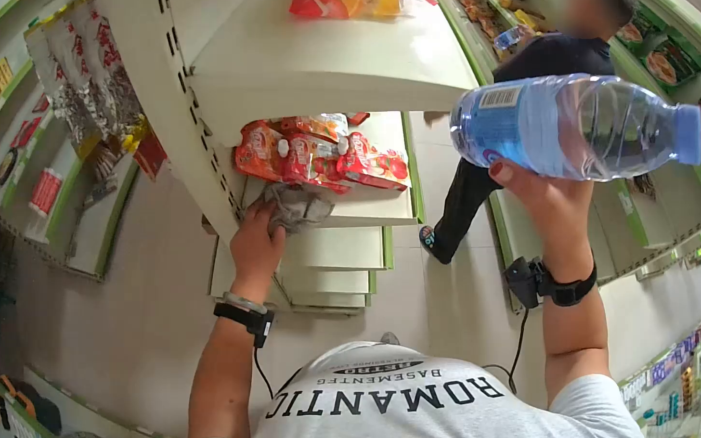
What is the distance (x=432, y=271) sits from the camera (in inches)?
60.63

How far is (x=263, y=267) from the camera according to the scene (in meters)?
0.457

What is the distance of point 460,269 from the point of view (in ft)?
5.096

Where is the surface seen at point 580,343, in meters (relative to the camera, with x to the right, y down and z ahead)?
(0.276, 0.160, 0.256)

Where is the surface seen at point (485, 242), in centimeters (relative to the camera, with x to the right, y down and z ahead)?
(81.6, 15.1, 166.1)

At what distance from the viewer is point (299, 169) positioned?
0.489 m

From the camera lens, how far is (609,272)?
40.56 inches

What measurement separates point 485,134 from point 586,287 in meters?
0.202

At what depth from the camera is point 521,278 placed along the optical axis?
0.870 feet

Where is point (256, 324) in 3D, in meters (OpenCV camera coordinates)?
(-0.148, 0.164, 0.424)

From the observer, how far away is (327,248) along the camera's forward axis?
2.838 feet

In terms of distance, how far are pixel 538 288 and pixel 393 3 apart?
0.406m

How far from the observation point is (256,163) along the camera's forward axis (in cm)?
46.8

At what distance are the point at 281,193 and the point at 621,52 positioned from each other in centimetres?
129.6

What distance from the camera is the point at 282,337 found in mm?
1316

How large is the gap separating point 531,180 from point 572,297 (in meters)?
0.163
